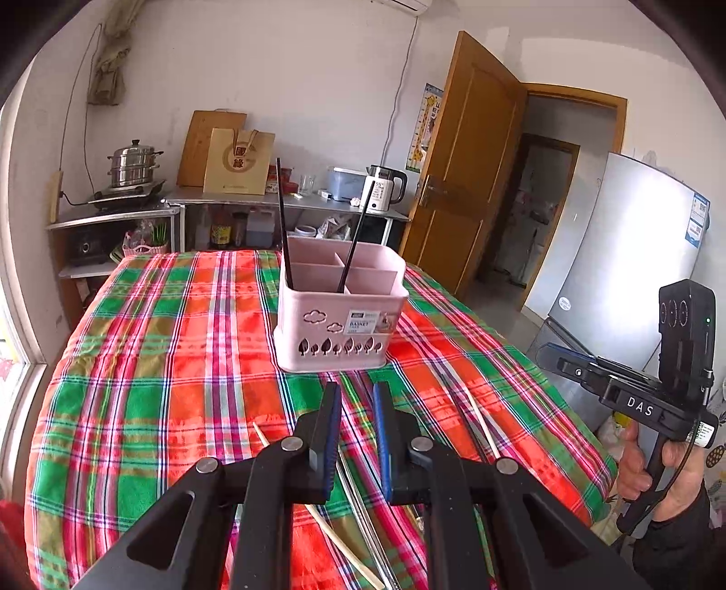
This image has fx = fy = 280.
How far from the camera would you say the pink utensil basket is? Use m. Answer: 0.316
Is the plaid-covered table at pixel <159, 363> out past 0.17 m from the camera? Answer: Yes
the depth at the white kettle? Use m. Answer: 1.267
